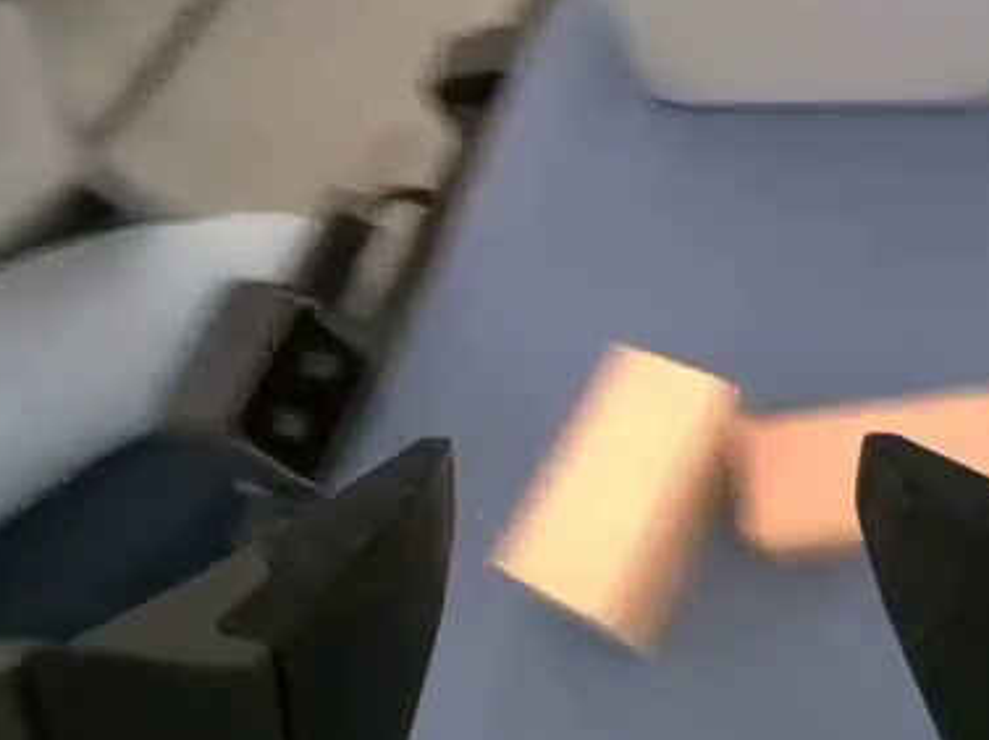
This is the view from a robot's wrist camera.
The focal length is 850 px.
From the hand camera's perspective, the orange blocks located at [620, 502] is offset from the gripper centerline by 1.7 in down.
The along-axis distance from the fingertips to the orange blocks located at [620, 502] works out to 2.4 in.
